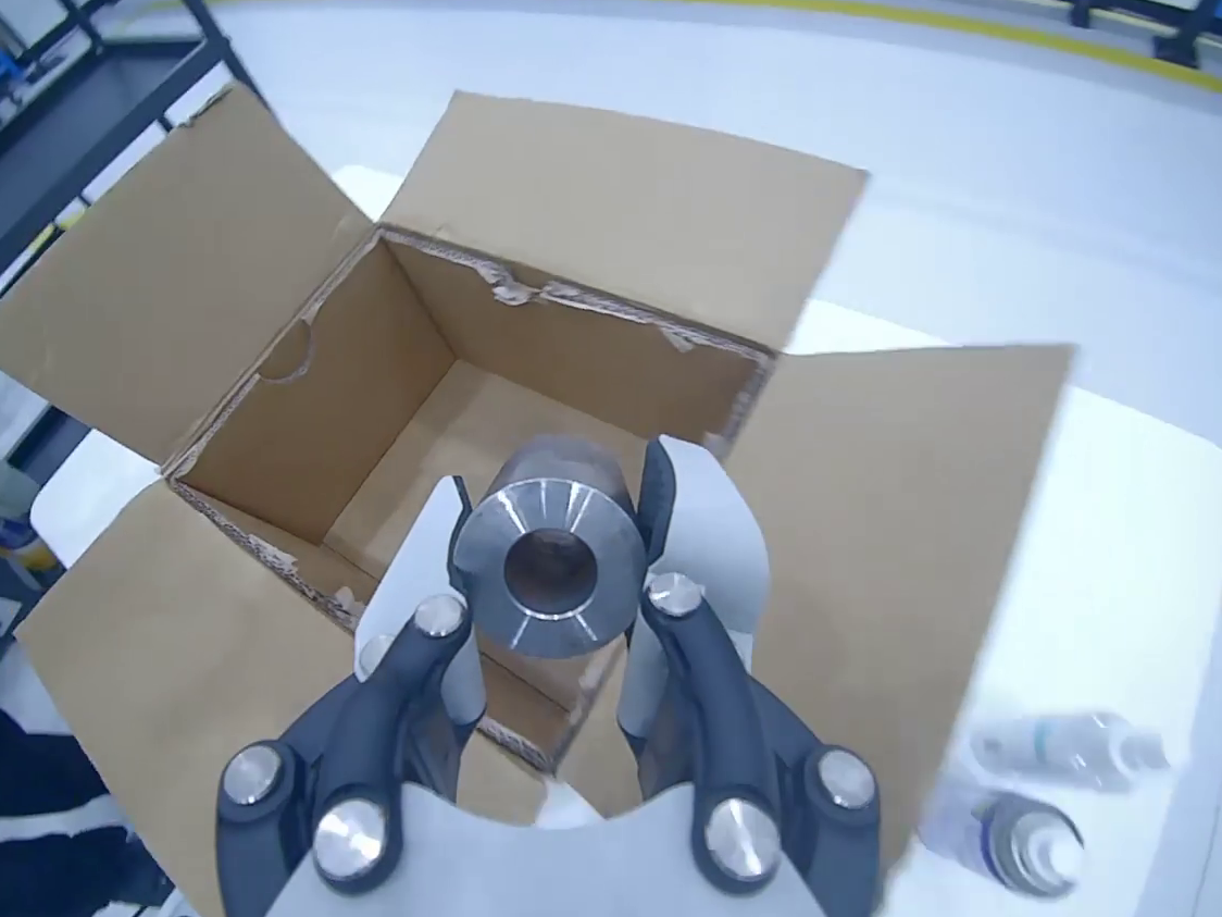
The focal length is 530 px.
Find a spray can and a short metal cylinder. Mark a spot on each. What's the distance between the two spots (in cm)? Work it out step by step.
Spray can: pixel (1023, 844), depth ≈ 21.8 cm
Short metal cylinder: pixel (548, 569), depth ≈ 10.4 cm
Difference across the image ≈ 25.4 cm
Depth difference = 21.8 − 10.4 = 11.4 cm
Distance = √(difference across the image² + depth difference²) = √(25.4² + 11.4²) = 27.8 cm
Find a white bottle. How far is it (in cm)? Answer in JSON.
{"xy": [1063, 745], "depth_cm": 24.3}
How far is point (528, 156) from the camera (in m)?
0.353
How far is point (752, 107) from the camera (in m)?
1.537
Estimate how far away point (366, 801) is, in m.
0.061
